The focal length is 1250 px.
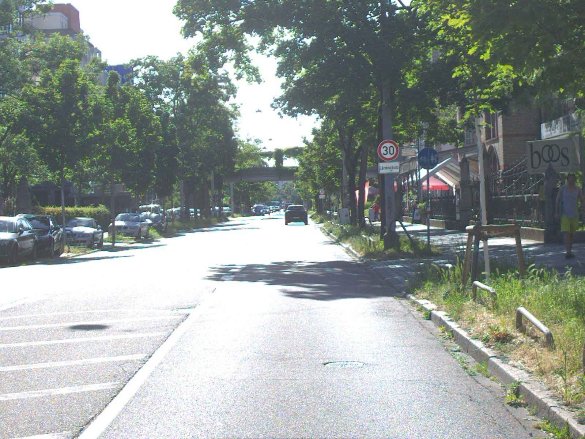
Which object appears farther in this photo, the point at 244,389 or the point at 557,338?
the point at 557,338

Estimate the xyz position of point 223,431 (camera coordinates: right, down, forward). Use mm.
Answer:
(-440, 1351, 8021)

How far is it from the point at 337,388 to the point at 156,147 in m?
65.1

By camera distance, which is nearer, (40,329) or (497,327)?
(497,327)

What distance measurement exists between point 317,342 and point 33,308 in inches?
218

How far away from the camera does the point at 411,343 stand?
42.5 ft

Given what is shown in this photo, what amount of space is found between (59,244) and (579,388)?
36688 mm

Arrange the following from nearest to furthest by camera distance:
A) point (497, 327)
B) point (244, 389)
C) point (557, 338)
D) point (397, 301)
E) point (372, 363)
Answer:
point (244, 389) → point (557, 338) → point (372, 363) → point (497, 327) → point (397, 301)

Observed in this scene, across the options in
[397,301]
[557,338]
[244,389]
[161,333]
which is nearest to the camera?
[244,389]

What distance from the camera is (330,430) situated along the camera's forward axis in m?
8.16

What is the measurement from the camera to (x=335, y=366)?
11.1 meters

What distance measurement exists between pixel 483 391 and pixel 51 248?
38108 mm

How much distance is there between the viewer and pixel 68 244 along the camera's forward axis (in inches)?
1832

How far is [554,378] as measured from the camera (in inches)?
373

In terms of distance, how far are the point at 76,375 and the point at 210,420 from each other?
239 cm

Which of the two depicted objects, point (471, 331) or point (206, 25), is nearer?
point (471, 331)

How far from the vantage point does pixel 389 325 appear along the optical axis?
48.1 ft

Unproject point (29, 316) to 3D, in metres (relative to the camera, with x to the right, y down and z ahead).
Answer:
(-3.29, 1.21, 15.63)

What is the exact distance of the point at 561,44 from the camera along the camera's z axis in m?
10.8

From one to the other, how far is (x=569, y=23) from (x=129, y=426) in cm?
511

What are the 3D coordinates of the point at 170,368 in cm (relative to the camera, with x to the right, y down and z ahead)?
(-109, 132, 1118)

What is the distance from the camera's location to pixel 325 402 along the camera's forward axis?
924 centimetres

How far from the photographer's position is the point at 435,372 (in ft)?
35.4
